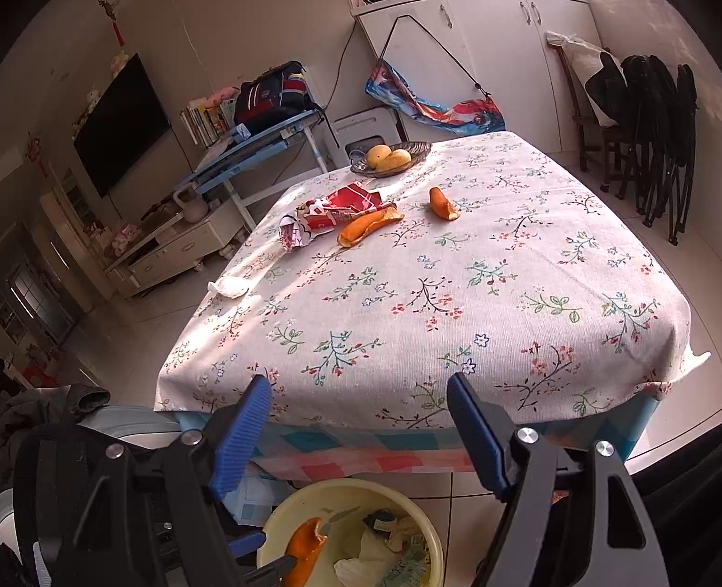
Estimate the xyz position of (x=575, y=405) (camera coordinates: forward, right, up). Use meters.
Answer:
(0.144, 0.145, -0.073)

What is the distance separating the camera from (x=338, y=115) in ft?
4.44

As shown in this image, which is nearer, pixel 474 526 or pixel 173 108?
pixel 474 526

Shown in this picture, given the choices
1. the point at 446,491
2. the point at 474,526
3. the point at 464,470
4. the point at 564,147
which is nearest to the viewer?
the point at 464,470

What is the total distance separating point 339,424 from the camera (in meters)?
0.20

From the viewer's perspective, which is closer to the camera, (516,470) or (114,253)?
(516,470)

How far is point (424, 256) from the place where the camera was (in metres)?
0.25

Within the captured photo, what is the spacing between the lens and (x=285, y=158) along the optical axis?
59.80 inches

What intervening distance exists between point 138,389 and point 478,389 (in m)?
1.58

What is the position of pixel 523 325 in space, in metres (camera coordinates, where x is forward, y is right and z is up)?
(0.155, 0.098, -0.018)

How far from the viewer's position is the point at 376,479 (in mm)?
484

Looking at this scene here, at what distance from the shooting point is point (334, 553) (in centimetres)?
33.4

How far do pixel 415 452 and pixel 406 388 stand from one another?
16.3 centimetres

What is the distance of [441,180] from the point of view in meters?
0.36

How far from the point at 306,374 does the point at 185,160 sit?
2.06m

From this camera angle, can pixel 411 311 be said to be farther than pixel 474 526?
No

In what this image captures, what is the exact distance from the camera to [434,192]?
12.04 inches

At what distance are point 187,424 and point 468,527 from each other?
1.549ft

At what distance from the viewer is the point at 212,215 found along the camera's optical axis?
1485 millimetres

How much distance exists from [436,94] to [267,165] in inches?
40.77

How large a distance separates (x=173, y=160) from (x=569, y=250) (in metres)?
2.22

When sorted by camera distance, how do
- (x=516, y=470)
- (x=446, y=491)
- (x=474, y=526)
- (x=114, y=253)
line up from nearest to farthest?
1. (x=516, y=470)
2. (x=474, y=526)
3. (x=446, y=491)
4. (x=114, y=253)

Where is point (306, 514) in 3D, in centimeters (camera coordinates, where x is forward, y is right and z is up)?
(29.6, -7.1, -29.0)
